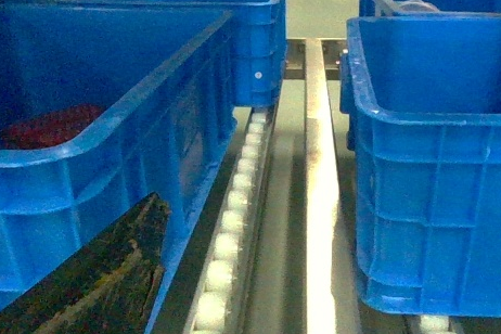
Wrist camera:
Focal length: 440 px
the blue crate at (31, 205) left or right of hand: left
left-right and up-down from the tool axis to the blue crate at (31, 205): left by 5.7 inches, down by 2.9 inches
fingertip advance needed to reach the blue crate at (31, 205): 3.2 inches
